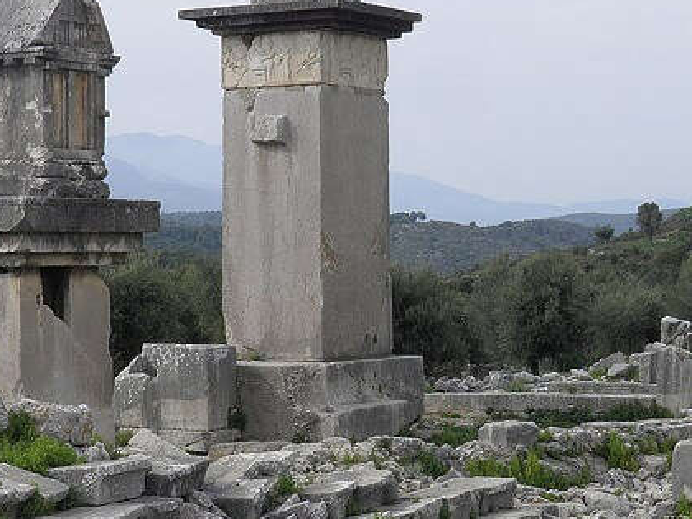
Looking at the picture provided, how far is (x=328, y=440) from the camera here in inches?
470

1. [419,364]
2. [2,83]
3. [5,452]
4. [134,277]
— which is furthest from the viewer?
[134,277]

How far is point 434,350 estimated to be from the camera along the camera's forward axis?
3511 centimetres

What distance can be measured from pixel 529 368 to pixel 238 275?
22.9m

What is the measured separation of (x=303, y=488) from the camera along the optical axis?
9468 millimetres

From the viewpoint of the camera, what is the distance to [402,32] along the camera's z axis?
13.7 meters

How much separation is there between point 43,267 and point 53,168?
0.88 metres

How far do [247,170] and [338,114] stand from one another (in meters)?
0.93

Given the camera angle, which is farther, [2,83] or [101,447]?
[2,83]

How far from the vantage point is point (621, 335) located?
3686cm

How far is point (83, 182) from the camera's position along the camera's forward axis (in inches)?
471

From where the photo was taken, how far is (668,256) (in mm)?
51927

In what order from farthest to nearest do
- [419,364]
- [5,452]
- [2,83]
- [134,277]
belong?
[134,277] → [419,364] → [2,83] → [5,452]

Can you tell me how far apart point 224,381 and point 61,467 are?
495cm

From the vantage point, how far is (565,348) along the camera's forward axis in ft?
116

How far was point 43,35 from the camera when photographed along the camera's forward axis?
455 inches

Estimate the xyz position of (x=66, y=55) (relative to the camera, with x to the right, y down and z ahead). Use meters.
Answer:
(-2.13, -1.56, 11.69)

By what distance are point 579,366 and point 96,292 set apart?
921 inches

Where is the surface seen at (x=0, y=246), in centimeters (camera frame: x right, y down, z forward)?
(-263, -10, 1171)

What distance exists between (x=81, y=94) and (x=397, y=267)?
82.5 feet

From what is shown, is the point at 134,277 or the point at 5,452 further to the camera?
the point at 134,277

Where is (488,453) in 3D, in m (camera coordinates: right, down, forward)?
(1.18, 1.61, 12.78)

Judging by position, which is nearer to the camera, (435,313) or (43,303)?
(43,303)
